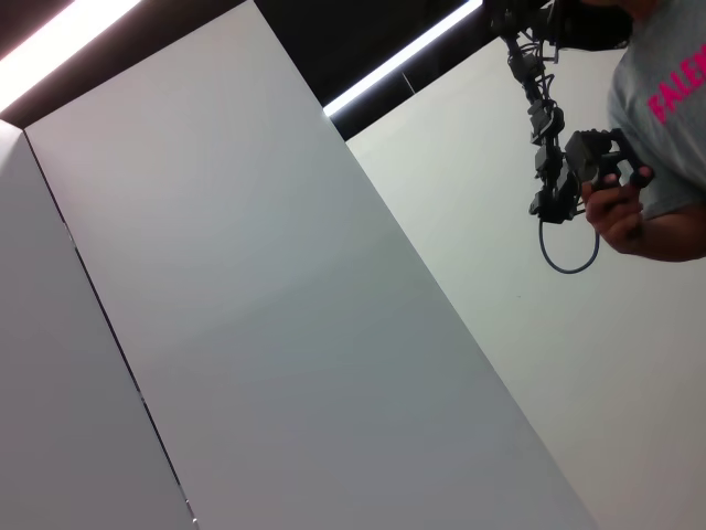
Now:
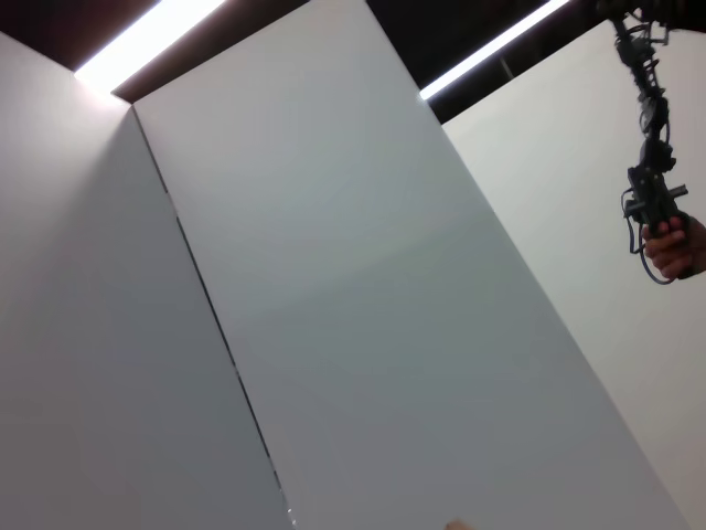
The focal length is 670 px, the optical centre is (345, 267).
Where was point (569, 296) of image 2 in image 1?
[478, 303]
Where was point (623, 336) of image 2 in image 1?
[530, 339]
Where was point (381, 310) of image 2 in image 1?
[297, 335]
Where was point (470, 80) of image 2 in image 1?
[374, 95]
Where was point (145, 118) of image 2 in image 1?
[37, 144]
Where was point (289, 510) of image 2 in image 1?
out of view
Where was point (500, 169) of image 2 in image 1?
[407, 182]
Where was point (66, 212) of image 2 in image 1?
out of view
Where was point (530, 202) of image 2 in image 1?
[436, 213]
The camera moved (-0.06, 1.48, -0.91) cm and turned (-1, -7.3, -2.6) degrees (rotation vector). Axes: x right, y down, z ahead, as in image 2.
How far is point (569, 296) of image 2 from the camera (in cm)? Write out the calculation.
Match in image 1: (478, 303)
Lens distortion: small
With the camera's turn undone = (478, 303) rotated by (1, 7.3, 2.6) degrees = (568, 300)
Disparity in y = 300 - 296 = 4 px, too small to triangulate
Depth ≈ 247.8 cm
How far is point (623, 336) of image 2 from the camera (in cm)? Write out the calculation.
Match in image 1: (530, 339)
Lens distortion: small
With the camera's turn undone = (530, 339) rotated by (1, 7.3, 2.6) degrees = (622, 341)
Disparity in y = 341 - 336 = 5 px, too small to triangulate
Depth ≈ 234.0 cm
